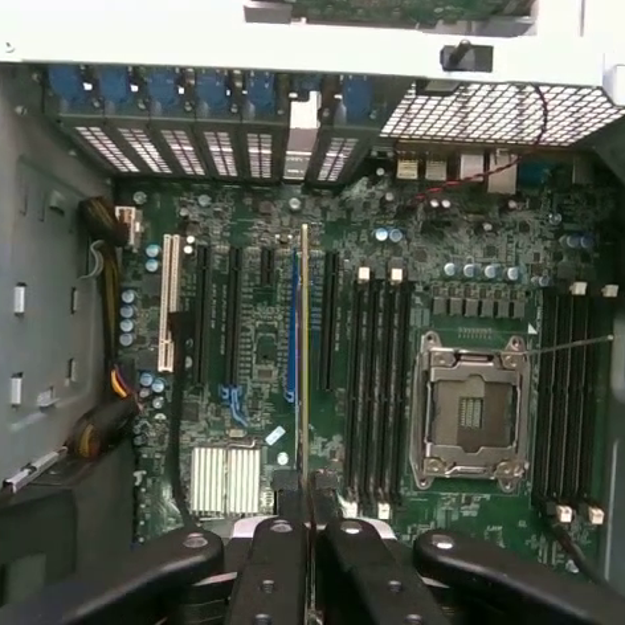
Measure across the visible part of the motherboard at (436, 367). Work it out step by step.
Real span: about 30.7 cm
Opposite edges: (137, 370), (607, 366)
Span in the image = sqrt((607 - 137)^2 + (370 - 366)^2) = 470 px
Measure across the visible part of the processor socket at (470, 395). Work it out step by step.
Real span: about 8.2 cm
Opposite edges: (468, 477), (472, 350)
Span in the image = sqrt((472 - 468)^2 + (477 - 350)^2) = 127 px
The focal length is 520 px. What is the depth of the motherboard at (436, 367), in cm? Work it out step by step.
Depth = focal length * real span / span in the image = 520 * 30.7 / 470 = 34.0 cm
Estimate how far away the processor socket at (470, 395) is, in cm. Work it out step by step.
Depth = focal length * real span / span in the image = 520 * 8.2 / 127 = 33.6 cm
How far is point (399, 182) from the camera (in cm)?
33.0
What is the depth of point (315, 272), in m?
0.338
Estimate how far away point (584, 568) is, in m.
0.306
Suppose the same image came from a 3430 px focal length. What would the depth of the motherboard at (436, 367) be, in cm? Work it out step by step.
Depth = focal length * real span / span in the image = 3430 * 30.7 / 470 = 224.0 cm
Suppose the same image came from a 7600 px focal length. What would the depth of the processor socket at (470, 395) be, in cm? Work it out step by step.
Depth = focal length * real span / span in the image = 7600 * 8.2 / 127 = 490.7 cm
